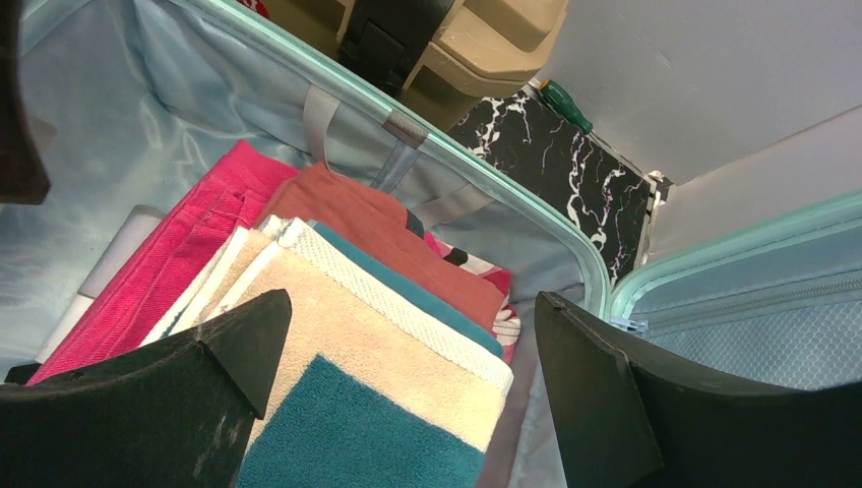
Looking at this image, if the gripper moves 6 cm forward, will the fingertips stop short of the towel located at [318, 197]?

Yes.

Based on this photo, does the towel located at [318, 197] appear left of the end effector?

Yes.

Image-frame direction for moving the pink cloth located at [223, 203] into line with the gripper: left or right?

Right.

